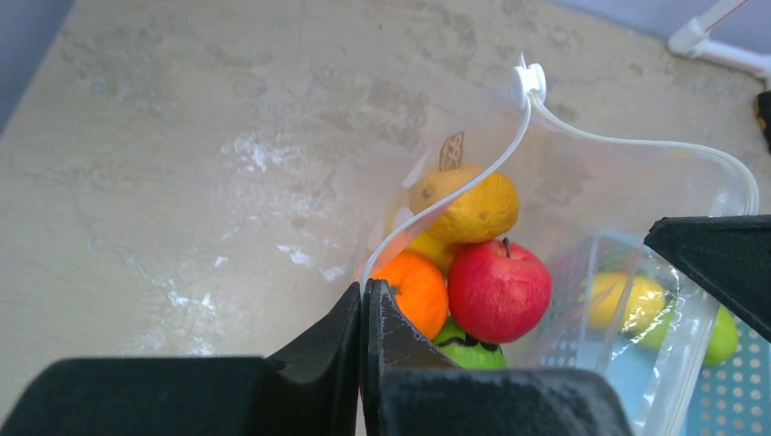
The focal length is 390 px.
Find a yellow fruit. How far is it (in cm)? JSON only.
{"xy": [480, 215], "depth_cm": 26.3}
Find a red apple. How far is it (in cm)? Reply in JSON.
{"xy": [499, 279], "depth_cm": 26.2}
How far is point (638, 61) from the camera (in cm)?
57.9
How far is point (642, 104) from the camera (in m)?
0.555
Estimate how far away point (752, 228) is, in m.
0.136
